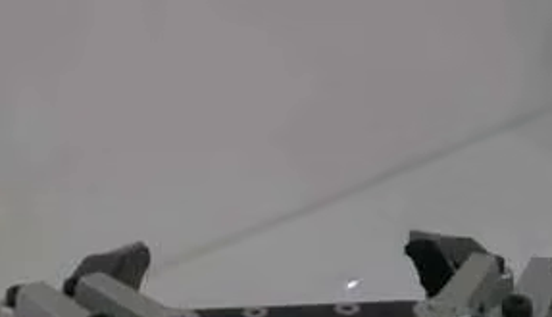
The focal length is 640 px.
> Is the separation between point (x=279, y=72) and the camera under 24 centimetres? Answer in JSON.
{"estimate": false}
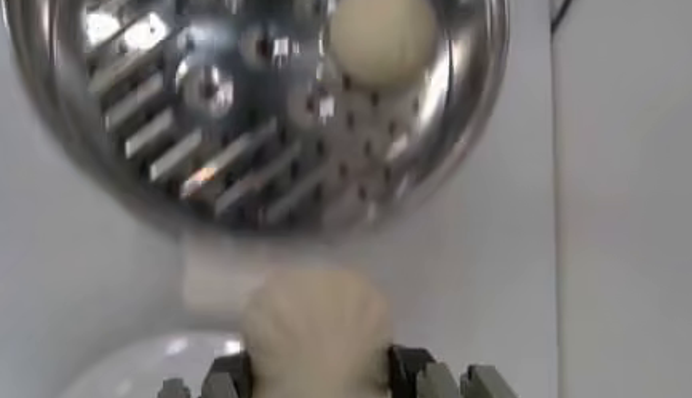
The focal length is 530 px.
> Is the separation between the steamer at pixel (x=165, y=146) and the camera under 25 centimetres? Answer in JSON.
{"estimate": false}
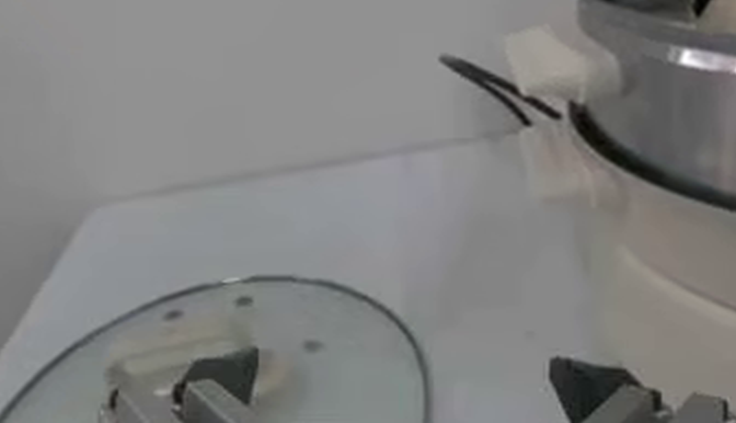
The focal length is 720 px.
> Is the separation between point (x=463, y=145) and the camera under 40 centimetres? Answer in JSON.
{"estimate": false}
